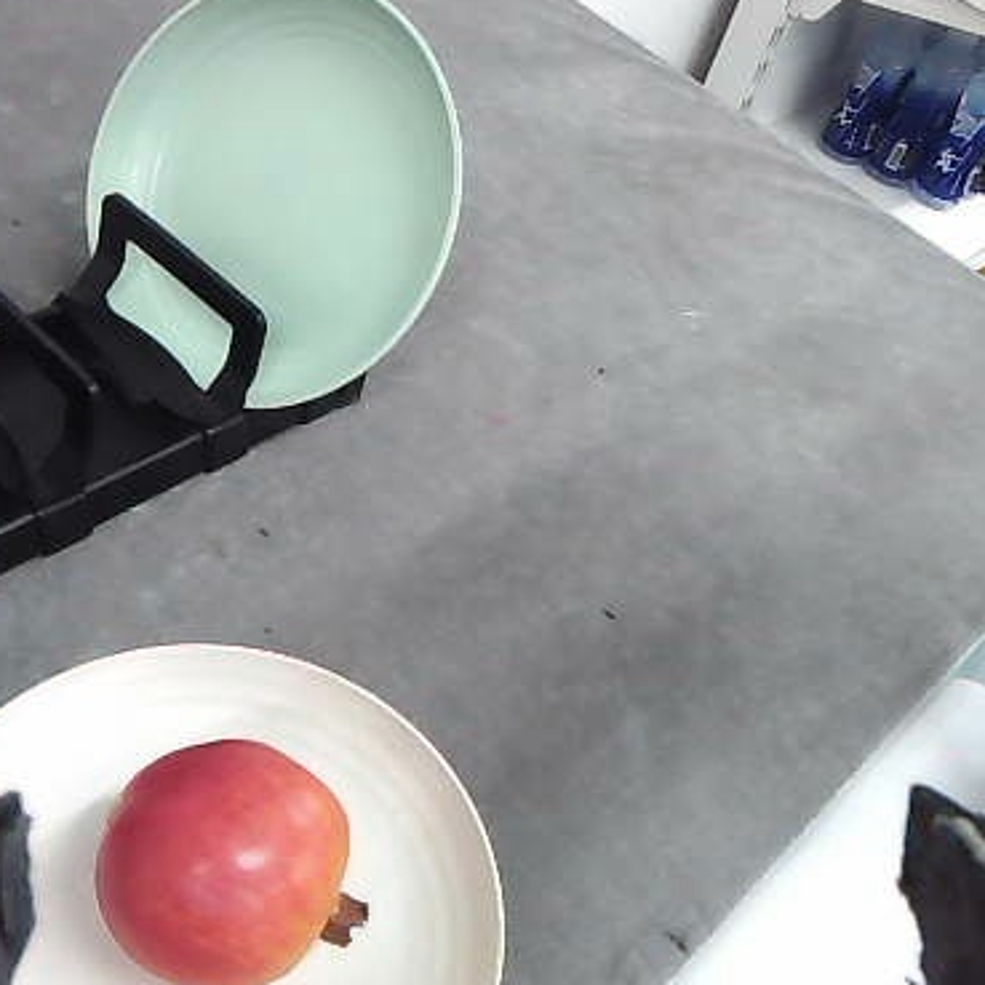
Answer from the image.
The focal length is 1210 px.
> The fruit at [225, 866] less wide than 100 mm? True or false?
true
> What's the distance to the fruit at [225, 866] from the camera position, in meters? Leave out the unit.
0.377
